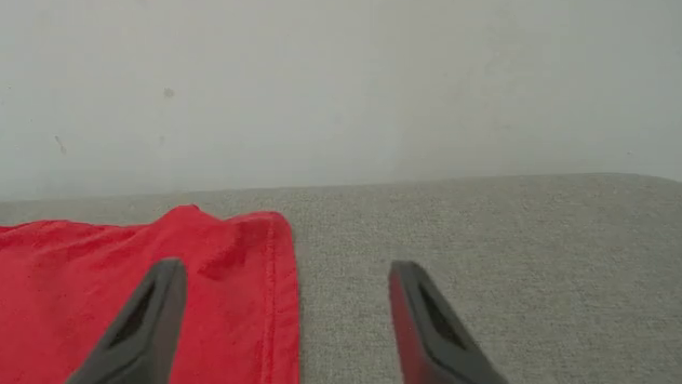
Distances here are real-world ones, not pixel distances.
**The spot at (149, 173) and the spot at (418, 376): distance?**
51.0 centimetres

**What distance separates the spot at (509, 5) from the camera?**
47.6 centimetres

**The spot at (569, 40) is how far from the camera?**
49.4 centimetres

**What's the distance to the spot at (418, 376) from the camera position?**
8.5 centimetres

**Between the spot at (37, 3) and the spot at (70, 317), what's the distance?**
32.7 centimetres

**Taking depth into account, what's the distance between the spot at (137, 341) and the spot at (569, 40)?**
49.9 centimetres

